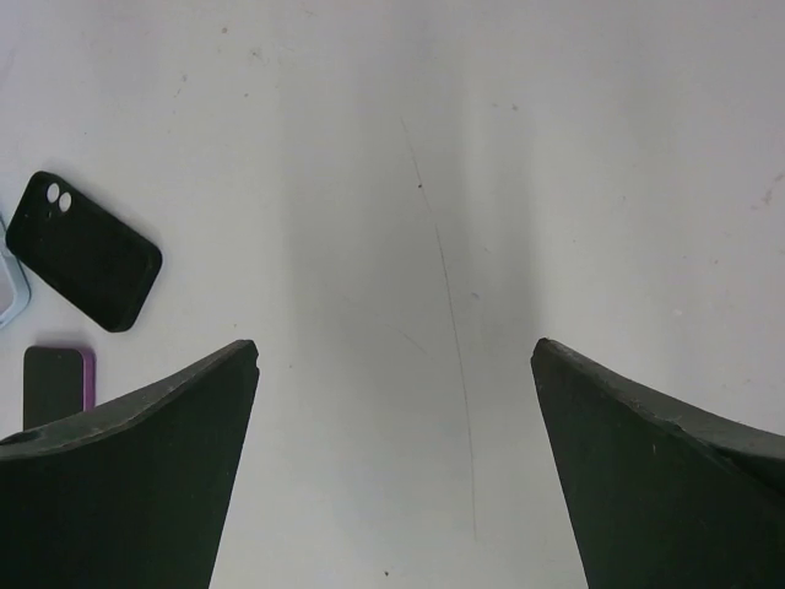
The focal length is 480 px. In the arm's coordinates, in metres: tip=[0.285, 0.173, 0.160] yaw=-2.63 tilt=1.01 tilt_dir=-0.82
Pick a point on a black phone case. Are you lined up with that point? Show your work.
Black phone case: pixel (82, 250)
Going straight down, the gripper lands at: (478, 334)
Gap right in the picture ≈ -0.315 m
Gap up in the picture ≈ 0.067 m
Picture right, in the arm's axes = (cos(yaw), sin(yaw)) = (cos(-2.63), sin(-2.63)) = (-0.872, -0.490)
Picture up, in the arm's axes = (-sin(yaw), cos(yaw)) = (0.490, -0.872)
Move = gap right × picture right + gap up × picture up = -0.315 × (-0.872, -0.490) + 0.067 × (0.490, -0.872) = (0.308, 0.096) m
Target = tip + move = (0.285, 0.173) + (0.308, 0.096) = (0.593, 0.269) m
Distance to move = √(0.308² + 0.096²) = 0.323 m
Lined up (within 0.02 m)? 0.323 ≥ 0.02, so no
